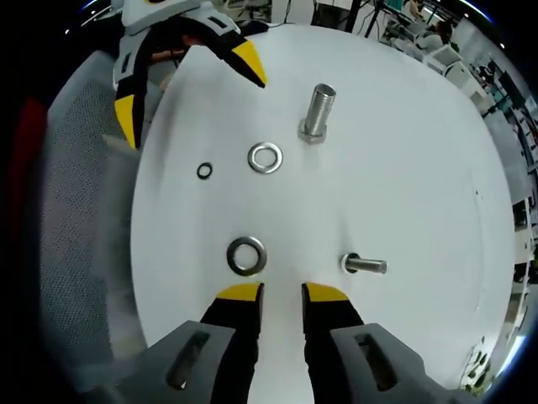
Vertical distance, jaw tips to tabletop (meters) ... 0.024
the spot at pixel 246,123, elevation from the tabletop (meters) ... 0.000
